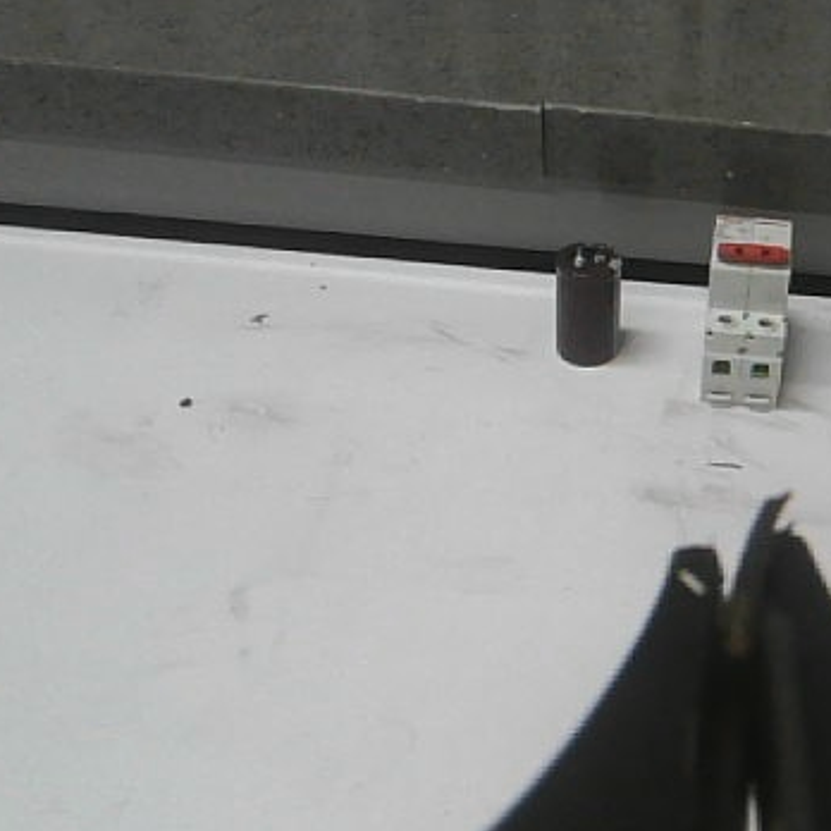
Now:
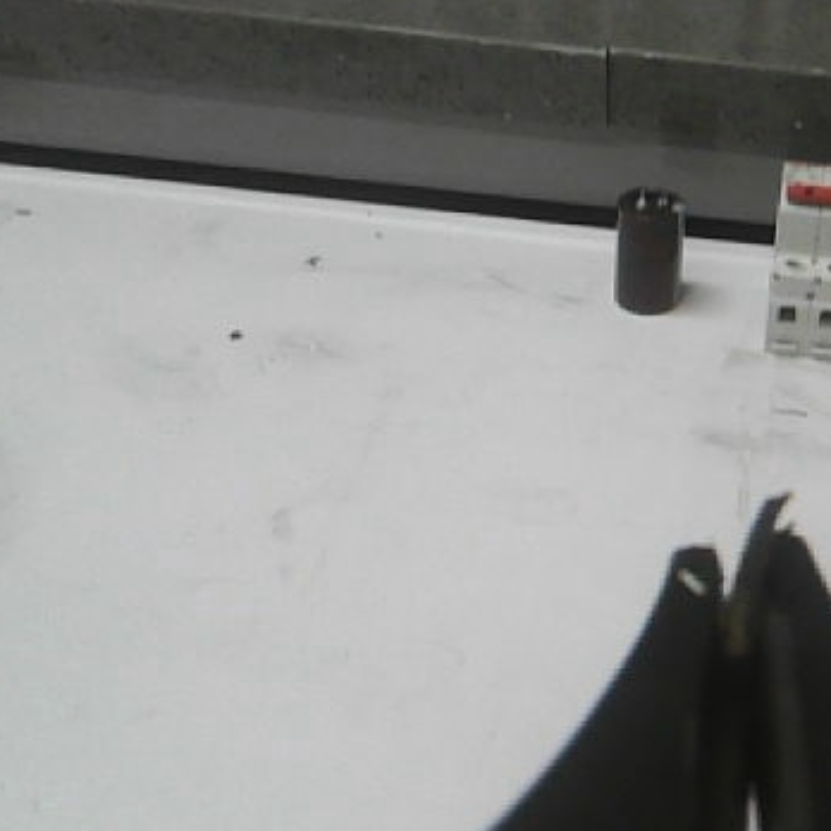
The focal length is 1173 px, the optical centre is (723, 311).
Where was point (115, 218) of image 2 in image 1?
[59, 278]
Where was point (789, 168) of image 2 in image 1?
[720, 222]
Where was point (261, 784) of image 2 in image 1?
out of view
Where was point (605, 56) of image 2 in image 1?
[540, 112]
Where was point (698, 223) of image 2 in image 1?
[634, 264]
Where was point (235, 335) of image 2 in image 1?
[185, 403]
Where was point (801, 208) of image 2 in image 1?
[732, 266]
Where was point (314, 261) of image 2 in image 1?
[260, 319]
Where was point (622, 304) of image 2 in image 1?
[563, 356]
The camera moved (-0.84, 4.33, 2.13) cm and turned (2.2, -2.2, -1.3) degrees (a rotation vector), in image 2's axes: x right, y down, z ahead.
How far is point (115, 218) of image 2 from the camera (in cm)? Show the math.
Match in image 1: (59, 278)
Lens distortion: too large to triangulate
Depth by eye ≈ 56.6 cm
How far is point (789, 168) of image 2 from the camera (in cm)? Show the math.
Match in image 1: (720, 222)
Lens distortion: small
Corrected for the turn = (720, 222) rotated by (-2.2, 2.2, 1.3) degrees = (767, 268)
Parallax in y = 268 − 168 = 100 px
Pixels from centre = 268 − 311 = -43 px
Depth = (focal length × move down − pixels from centre × move ahead) / parallax = (1173 × 4.33 − (-43) × 2.13) / 100 = (5079.09 − (-91.59)) / 100 = 5170.68 / 100 = 51.7 cm
